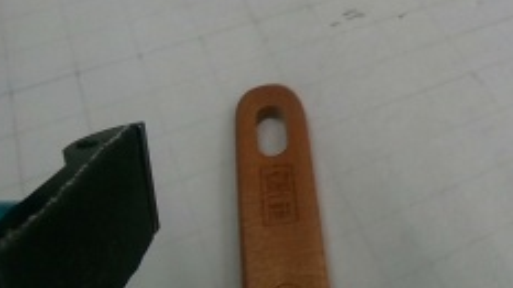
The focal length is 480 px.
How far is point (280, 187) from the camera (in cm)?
14.9
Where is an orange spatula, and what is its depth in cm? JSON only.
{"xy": [285, 238], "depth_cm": 14.0}
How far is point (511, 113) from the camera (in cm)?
17.9
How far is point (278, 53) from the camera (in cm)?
18.9
